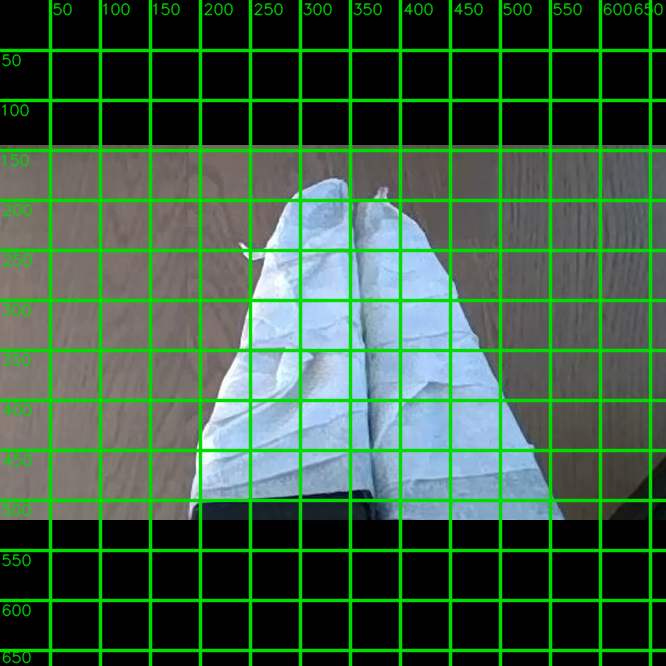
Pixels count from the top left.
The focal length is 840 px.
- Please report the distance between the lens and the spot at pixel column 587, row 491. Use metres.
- Its depth is about 0.733 m.
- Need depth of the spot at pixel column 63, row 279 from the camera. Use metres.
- 0.722 m.
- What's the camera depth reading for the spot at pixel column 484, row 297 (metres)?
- It's 0.745 m away.
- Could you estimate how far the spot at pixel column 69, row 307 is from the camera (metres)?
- Close to 0.720 m.
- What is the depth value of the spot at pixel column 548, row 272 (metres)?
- 0.750 m, roughly.
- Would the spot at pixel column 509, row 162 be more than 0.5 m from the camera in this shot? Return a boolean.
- true
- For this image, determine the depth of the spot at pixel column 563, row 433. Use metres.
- 0.737 m, roughly.
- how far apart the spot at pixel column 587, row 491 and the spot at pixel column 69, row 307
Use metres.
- Looks like 0.468 m.
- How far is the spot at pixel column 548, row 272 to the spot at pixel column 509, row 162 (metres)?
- Estimated: 0.105 m.
